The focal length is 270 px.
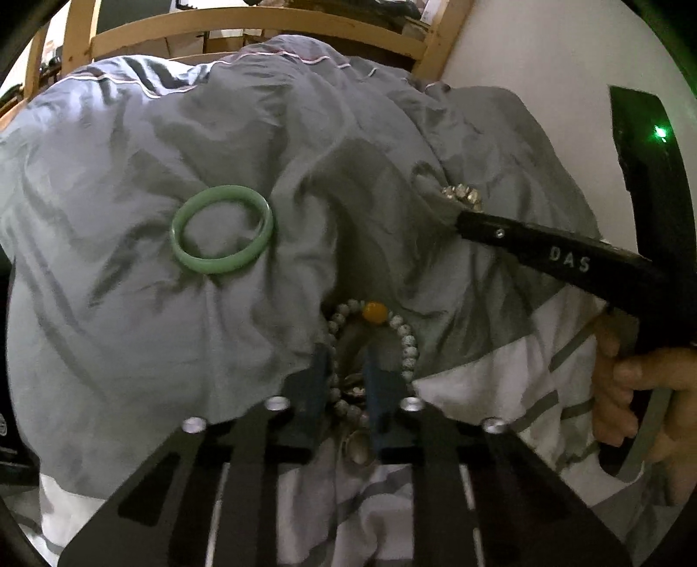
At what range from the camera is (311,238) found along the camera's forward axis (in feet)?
0.48

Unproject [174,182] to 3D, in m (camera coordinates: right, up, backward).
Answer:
(-0.140, 0.089, -0.174)

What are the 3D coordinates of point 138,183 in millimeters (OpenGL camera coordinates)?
(-173, 90, -162)

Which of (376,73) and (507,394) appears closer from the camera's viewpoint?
(507,394)

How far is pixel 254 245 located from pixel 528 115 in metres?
0.52

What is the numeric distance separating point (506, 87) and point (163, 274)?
93.3cm

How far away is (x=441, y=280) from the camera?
15.8 centimetres

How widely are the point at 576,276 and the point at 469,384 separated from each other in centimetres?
8.1

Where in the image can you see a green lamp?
(661,131)

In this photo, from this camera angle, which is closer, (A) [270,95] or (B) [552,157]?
(A) [270,95]

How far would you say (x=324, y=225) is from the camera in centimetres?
14.9

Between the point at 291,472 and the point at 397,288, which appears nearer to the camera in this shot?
the point at 291,472

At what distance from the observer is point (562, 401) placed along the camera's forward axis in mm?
137

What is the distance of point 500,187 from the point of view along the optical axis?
210 millimetres

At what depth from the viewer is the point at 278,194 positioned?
0.18m

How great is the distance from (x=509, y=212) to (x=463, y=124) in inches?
6.56

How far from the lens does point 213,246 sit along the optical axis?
6.24 inches

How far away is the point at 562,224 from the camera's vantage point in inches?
7.19
